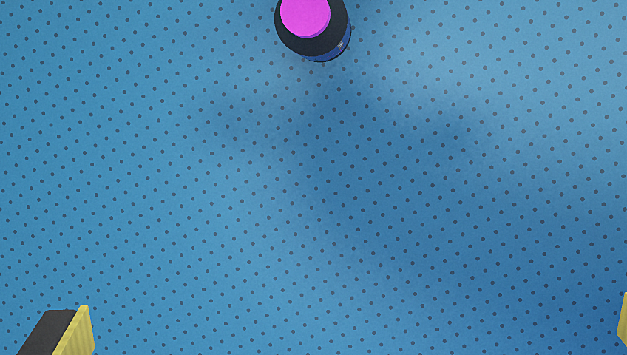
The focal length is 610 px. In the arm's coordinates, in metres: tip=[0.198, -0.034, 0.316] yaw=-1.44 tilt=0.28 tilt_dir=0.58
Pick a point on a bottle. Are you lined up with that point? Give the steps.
Bottle: pixel (313, 27)
Going straight down, the gripper lands at: (372, 151)
Offset right in the image ≈ -0.034 m
Offset up in the image ≈ 0.085 m
Image right, in the arm's axes = (cos(yaw), sin(yaw)) = (cos(-1.44), sin(-1.44)) = (0.130, -0.991)
Image up, in the arm's axes = (-sin(yaw), cos(yaw)) = (0.991, 0.130)
Move = offset right × image right + offset up × image up = -0.034 × (0.130, -0.991) + 0.085 × (0.991, 0.130) = (0.080, 0.045) m
Goal = tip + move = (0.198, -0.034) + (0.080, 0.045) = (0.278, 0.011) m
Length of the move = √(0.080² + 0.045²) = 0.092 m
Lined up (within 0.02 m)? 0.092 ≥ 0.02, so no
